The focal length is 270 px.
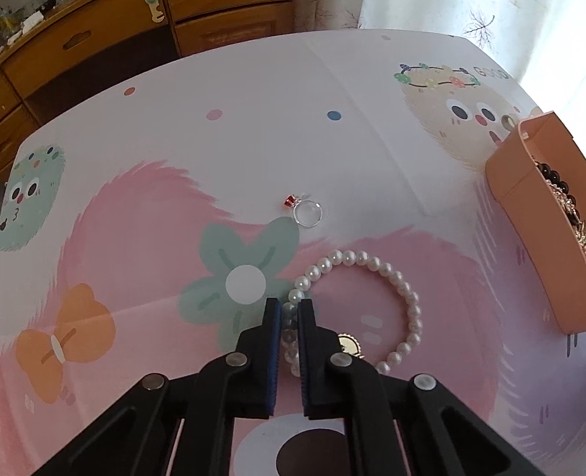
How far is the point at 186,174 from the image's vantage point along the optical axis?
16.7 cm

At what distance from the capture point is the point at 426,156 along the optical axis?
178 mm

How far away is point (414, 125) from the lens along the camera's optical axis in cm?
19.0

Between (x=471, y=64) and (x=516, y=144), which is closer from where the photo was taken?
(x=516, y=144)

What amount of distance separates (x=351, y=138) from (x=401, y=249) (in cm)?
8.6

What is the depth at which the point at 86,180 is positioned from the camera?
166mm

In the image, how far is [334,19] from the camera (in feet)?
1.545

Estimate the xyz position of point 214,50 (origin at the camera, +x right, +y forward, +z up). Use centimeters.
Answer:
(-8.4, 23.0, 19.9)

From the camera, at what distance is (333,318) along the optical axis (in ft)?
0.443

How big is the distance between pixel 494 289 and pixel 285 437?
154 millimetres

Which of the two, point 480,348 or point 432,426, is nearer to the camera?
point 432,426

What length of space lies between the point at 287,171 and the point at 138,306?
4.82 inches

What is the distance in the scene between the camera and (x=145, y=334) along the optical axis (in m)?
0.128

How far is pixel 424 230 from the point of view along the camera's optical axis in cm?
15.5

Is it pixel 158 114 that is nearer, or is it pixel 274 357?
pixel 274 357

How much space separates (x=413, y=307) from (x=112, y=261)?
0.181 m

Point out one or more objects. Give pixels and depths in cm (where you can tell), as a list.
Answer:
- white pearl bracelet [390,275]
- red stone [307,212]: 15.8 cm
- peach tray [514,184]: 14.4 cm
- gold charm [349,344]: 12.9 cm

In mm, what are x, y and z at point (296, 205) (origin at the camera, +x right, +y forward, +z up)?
(2, 159, 19)
